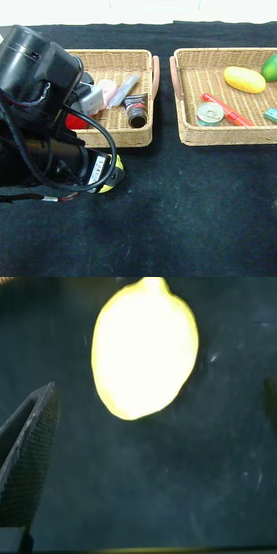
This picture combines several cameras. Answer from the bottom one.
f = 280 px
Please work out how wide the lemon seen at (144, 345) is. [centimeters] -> 7.3 cm
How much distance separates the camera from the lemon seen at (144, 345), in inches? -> 6.0 in
